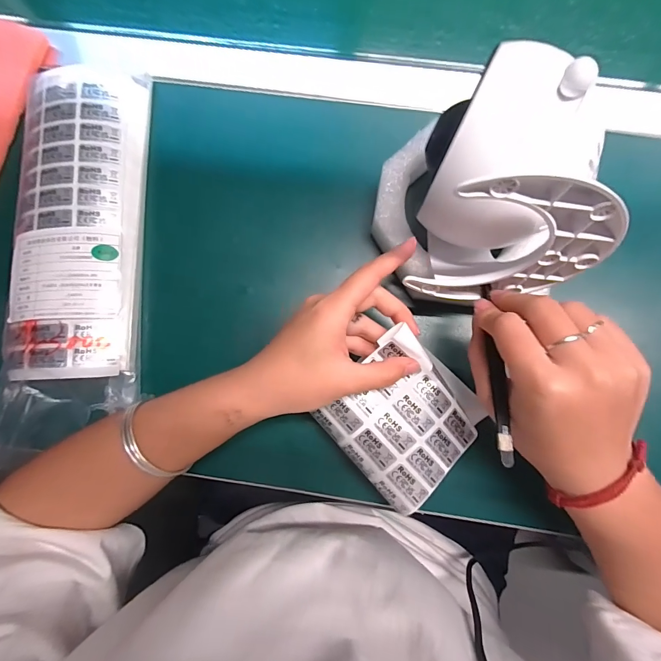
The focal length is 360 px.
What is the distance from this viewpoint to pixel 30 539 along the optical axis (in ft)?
0.75

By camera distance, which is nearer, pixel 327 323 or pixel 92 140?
pixel 327 323

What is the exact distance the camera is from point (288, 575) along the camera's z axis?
244 millimetres

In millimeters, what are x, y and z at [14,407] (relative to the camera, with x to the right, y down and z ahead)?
(-260, 63, 294)

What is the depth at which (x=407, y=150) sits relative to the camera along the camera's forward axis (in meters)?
0.29

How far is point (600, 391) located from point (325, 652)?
8.39 inches

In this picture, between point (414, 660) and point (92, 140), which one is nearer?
point (414, 660)

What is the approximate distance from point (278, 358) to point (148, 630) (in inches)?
6.43

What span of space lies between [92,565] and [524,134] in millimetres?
371

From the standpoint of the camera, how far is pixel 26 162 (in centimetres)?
31.2

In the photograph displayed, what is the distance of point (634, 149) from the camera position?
17.47 inches

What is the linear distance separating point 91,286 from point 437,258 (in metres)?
0.28

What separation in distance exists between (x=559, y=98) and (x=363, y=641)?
0.33 metres

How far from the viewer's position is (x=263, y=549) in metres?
0.26

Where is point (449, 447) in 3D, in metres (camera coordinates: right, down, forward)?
(0.088, 0.086, 0.264)

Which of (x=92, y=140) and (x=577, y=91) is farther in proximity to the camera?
(x=92, y=140)

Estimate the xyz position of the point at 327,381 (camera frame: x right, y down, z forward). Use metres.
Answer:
(-0.002, 0.033, 0.229)

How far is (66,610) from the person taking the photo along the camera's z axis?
0.725 ft

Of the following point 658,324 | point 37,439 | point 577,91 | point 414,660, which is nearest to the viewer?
point 577,91

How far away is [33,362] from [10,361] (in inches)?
0.90

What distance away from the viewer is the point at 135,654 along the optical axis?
18.3 centimetres

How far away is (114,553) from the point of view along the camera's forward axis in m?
0.26

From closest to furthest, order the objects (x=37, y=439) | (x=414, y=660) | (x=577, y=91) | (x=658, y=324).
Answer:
(x=577, y=91)
(x=414, y=660)
(x=37, y=439)
(x=658, y=324)
